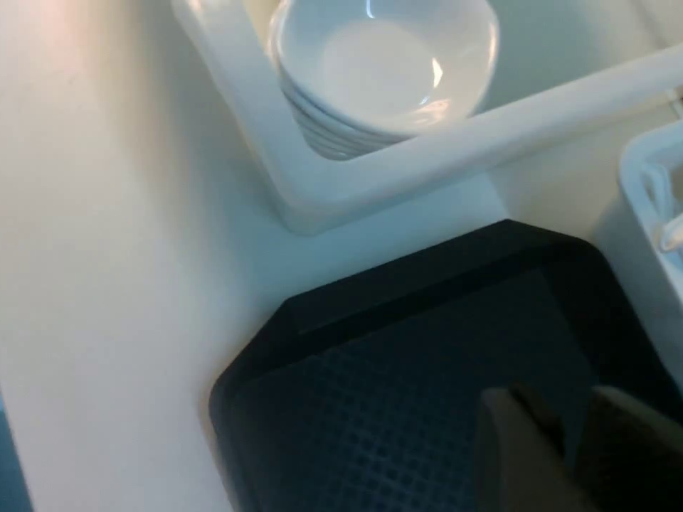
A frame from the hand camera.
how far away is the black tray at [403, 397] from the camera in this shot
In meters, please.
The black tray at [403, 397] sits about 0.405 meters away.

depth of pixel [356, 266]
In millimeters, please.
That's 435 millimeters.

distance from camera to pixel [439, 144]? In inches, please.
About 12.9 inches from the camera.

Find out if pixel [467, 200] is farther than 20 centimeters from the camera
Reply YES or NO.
YES

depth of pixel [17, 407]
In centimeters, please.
Close to 36.2 centimeters.

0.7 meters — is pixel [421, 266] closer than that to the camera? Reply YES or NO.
YES

